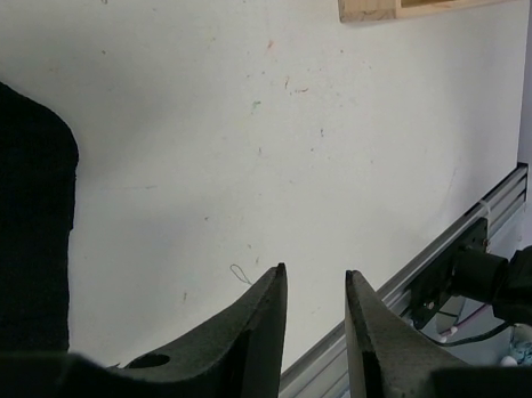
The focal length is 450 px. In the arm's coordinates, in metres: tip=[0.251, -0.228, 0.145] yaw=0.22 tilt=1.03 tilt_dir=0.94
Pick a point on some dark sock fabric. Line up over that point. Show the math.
Dark sock fabric: at (23, 152)
Spot straight below the gripper: (118, 211)
Gap right in the picture ≈ -0.042 m
Gap up in the picture ≈ 0.036 m
Picture right, in the arm's axes = (cos(yaw), sin(yaw)) = (cos(0.22), sin(0.22)) = (0.976, 0.218)
Picture up, in the arm's axes = (-sin(yaw), cos(yaw)) = (-0.218, 0.976)
Move = gap right · picture right + gap up · picture up = -0.042 · (0.976, 0.218) + 0.036 · (-0.218, 0.976) = (-0.049, 0.026) m
New position = tip + move = (0.251, -0.228) + (-0.049, 0.026) = (0.202, -0.202) m
Length of the move = √((-0.049)² + 0.026²) = 0.055 m
Lined up before moving (within 0.02 m)? 0.055 ≥ 0.02, so no
